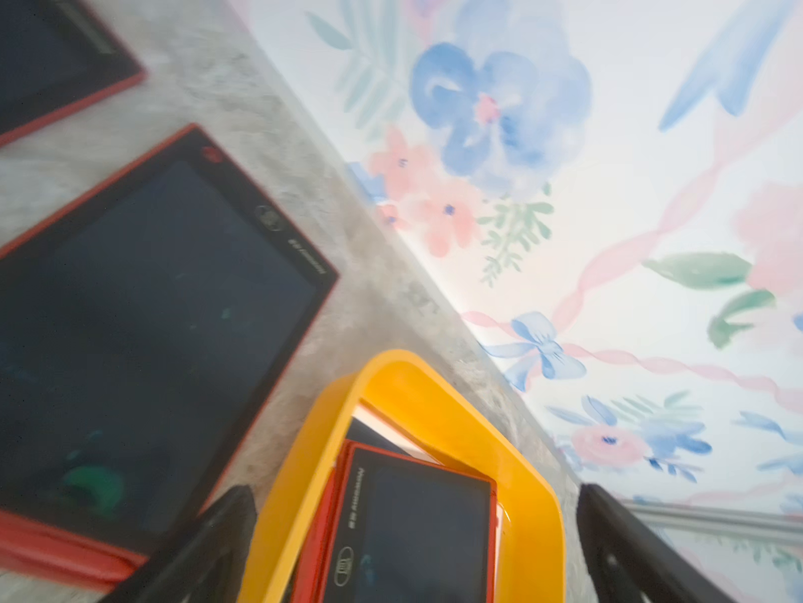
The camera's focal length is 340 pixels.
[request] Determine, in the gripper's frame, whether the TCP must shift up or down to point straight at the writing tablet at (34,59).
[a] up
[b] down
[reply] a
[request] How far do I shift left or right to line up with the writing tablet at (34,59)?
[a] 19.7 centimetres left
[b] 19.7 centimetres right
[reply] a
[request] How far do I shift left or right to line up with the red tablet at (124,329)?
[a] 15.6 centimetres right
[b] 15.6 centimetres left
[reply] b
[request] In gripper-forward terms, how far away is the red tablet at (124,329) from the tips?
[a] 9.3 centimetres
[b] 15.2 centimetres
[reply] a
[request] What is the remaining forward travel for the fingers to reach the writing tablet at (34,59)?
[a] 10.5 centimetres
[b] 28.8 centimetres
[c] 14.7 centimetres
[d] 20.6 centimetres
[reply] c
